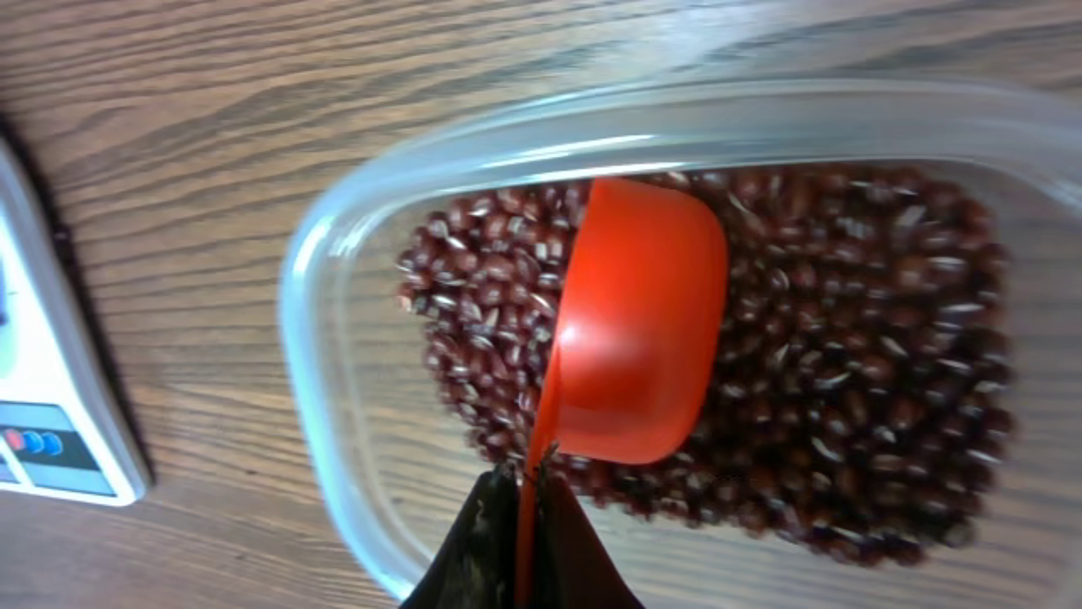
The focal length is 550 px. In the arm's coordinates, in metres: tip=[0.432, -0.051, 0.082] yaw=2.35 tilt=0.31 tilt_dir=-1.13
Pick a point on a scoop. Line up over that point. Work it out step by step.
Scoop: pixel (648, 271)
Going straight down, the gripper lands at: (559, 450)
Offset right in the image ≈ 0.014 m
Offset up in the image ≈ 0.037 m
Image right, in the arm's axes = (cos(yaw), sin(yaw)) = (cos(2.35), sin(2.35)) = (-0.703, 0.711)
Image up, in the arm's axes = (-sin(yaw), cos(yaw)) = (-0.711, -0.703)
Move = offset right · image right + offset up · image up = 0.014 · (-0.703, 0.711) + 0.037 · (-0.711, -0.703) = (-0.036, -0.016) m
Target = tip + move = (0.432, -0.051) + (-0.036, -0.016) = (0.396, -0.067) m
Distance to move = √((-0.036)² + (-0.016)²) = 0.039 m
Lined up before the move (within 0.02 m)? 0.039 ≥ 0.02, so no
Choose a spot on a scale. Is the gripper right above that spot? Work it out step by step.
Scale: pixel (70, 450)
Going straight down, the gripper lands at: (559, 450)
Offset right in the image ≈ -0.253 m
Offset up in the image ≈ -0.087 m
Image right, in the arm's axes = (cos(yaw), sin(yaw)) = (cos(2.35), sin(2.35)) = (-0.703, 0.711)
Image up, in the arm's axes = (-sin(yaw), cos(yaw)) = (-0.711, -0.703)
Move = offset right · image right + offset up · image up = -0.253 · (-0.703, 0.711) + (-0.087) · (-0.711, -0.703) = (0.240, -0.119) m
Target = tip + move = (0.432, -0.051) + (0.240, -0.119) = (0.672, -0.170) m
Distance to move = √(0.240² + (-0.119)²) = 0.268 m
Lined up (within 0.02 m)? 0.268 ≥ 0.02, so no
